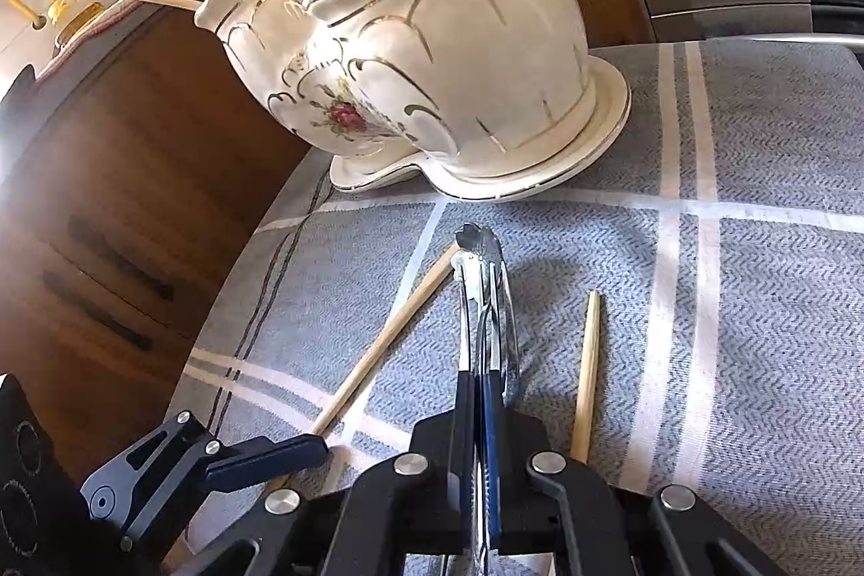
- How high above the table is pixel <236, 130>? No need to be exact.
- It's 2 inches up.
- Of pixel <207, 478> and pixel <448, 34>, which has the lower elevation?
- Pixel <207, 478> is lower.
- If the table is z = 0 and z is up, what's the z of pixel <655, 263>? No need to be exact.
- It's 0 inches up.
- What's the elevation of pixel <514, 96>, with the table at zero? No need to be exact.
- Its height is 2 inches.
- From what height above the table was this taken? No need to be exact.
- The camera is at 5 inches.
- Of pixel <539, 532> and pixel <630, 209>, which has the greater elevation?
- Pixel <539, 532> is higher.
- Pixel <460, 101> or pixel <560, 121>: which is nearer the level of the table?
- It's pixel <560, 121>.
